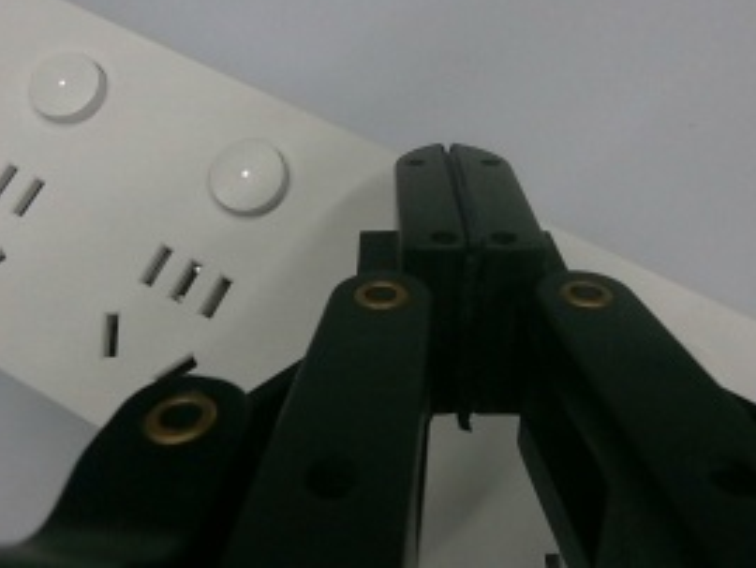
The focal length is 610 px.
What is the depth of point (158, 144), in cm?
11.9
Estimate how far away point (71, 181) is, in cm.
11.7
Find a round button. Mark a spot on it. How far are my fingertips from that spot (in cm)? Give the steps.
Where the fingertips would meet: pixel (462, 241), depth ≈ 11.2 cm
Round button: pixel (248, 170), depth ≈ 11.5 cm
Forward = object depth − fingertip depth = 11.5 − 11.2 = 0.3 cm
Right of the fingertips ≈ -4.0 cm
Down from the fingertips ≈ -1.3 cm
Straight-line distance = √(forward² + right² + down²) = √(0.3² + (-4.0)² + (-1.3)²) = 4.2 cm
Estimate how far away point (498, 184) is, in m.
0.10
